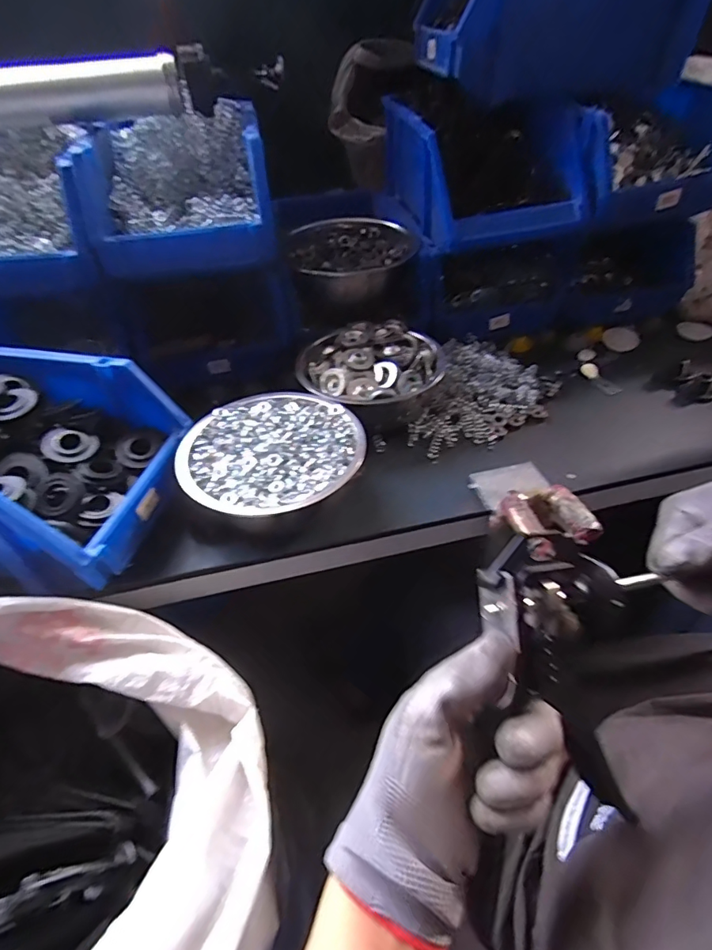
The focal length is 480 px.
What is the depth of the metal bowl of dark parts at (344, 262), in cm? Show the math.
Opposite edges: (286, 250), (418, 250)
True size ~ 19.5 cm
Apparent size = 418 - 286 = 132 px
Distance = focal length * true size / apparent size = 480 * 19.5 / 132 = 70.9 cm
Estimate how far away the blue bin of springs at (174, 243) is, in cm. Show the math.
Opposite edges: (81, 217), (267, 182)
True size ~ 23.4 cm
Apparent size = sqrt((267 - 81)**2 + (217 - 182)**2) = 189 px
Distance = focal length * true size / apparent size = 480 * 23.4 / 189 = 59.4 cm
